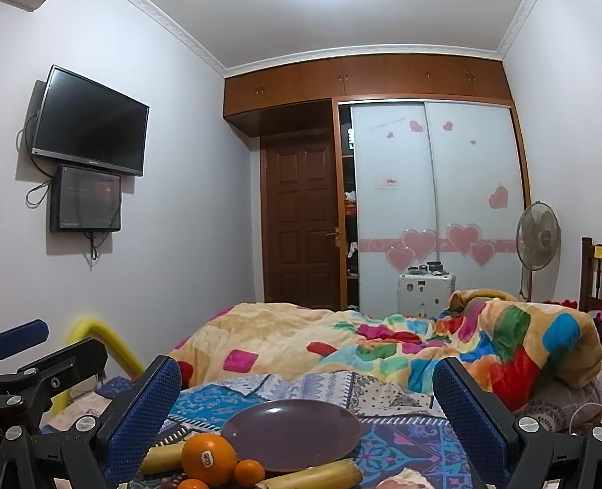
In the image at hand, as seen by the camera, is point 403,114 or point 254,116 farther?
point 254,116

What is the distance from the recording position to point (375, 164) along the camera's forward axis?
2.237 metres

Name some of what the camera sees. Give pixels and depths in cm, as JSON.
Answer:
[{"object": "fan", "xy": [537, 237], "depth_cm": 140.4}, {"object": "empty purple plate", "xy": [292, 434], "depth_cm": 36.4}]

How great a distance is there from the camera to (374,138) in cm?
223.8

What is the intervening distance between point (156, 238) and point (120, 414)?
1840mm

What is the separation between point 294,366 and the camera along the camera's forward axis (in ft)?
2.367

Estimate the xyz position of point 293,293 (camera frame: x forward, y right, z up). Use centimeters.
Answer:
(298.7, -7.6, -48.7)

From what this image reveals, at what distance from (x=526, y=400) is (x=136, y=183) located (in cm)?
194.1

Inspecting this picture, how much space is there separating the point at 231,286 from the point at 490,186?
91.70 inches

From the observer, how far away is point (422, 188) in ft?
6.959

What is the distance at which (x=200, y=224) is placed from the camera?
2196mm

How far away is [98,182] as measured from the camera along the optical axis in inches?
46.33

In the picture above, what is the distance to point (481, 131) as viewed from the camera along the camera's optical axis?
196.5 cm

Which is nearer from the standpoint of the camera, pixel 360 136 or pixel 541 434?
pixel 541 434

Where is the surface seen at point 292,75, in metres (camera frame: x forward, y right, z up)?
(2.365, -0.079, 1.502)

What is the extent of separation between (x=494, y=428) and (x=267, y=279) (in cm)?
306.5

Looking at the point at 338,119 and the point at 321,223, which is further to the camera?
the point at 321,223

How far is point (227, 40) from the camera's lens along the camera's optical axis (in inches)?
79.93
